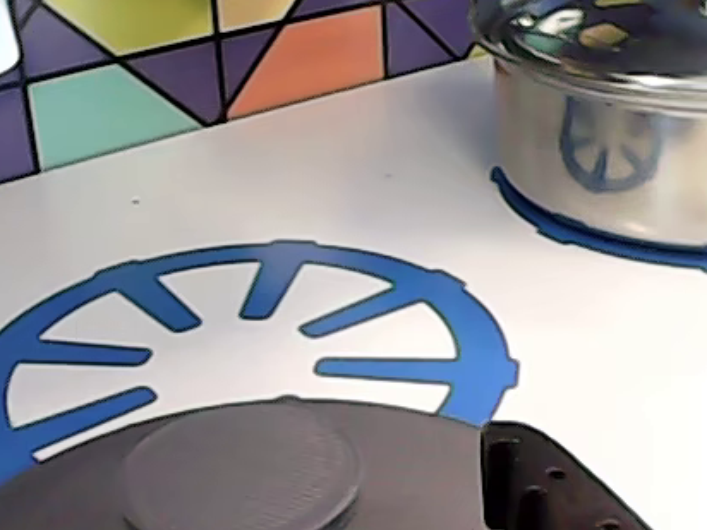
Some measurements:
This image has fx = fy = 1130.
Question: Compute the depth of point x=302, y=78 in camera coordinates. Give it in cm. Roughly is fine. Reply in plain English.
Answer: Its depth is about 34cm.

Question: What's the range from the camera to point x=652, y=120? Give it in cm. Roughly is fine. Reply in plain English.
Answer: Somewhere near 22cm.

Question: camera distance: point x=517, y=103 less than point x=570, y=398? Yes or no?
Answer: no

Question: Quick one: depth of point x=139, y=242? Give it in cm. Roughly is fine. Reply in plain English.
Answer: 26cm or so.

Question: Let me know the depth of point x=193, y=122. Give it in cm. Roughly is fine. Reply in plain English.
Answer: It's about 33cm away.

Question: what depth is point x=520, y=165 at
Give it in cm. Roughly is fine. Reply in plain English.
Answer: Maybe 26cm.

